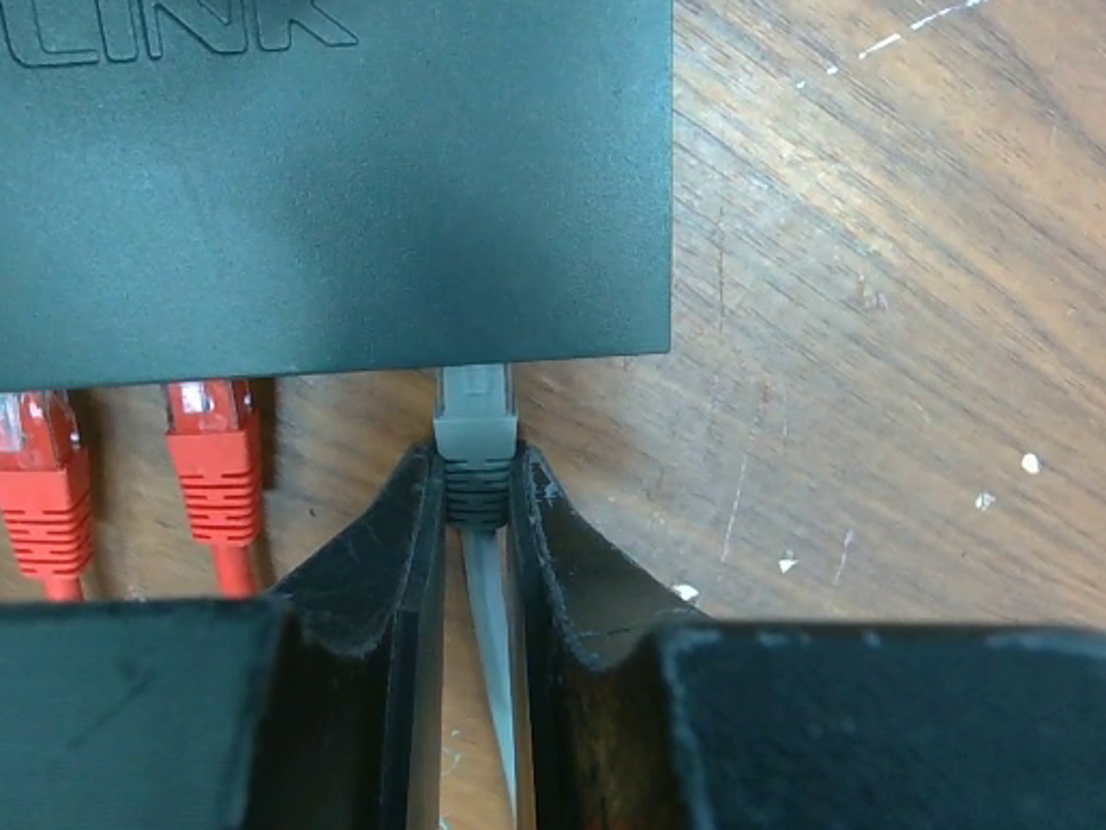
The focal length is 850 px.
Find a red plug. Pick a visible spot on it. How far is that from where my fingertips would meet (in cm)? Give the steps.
Where the fingertips would meet: pixel (476, 458), depth ≈ 14.9 cm
Red plug: pixel (213, 417), depth ≈ 13.3 cm
Forward = object depth − fingertip depth = 13.3 − 14.9 = -1.6 cm
Right of the fingertips ≈ -4.1 cm
Down from the fingertips ≈ -0.8 cm
Straight-line distance = √(forward² + right² + down²) = √((-1.6)² + (-4.1)² + (-0.8)²) = 4.5 cm
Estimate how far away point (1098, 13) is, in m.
0.130
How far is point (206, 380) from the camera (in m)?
0.122
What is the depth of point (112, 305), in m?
0.117
